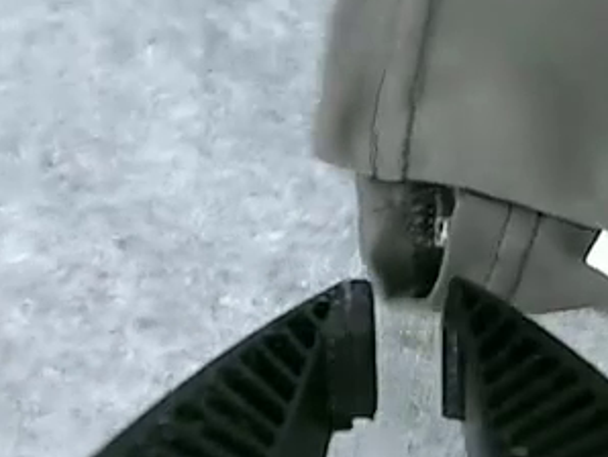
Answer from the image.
depth at pixel (207, 256) (cm): 21.0
pixel (68, 437) vs pixel (582, 441) depth delta (cm): 14.5
measured depth of pixel (17, 266) (cm): 21.5
d_depth(pixel (5, 158), pixel (517, 356)) (cm): 9.0
dist pixel (33, 186) to pixel (5, 158) (cm): 0.8
pixel (33, 186) depth from viewpoint (cm): 20.5
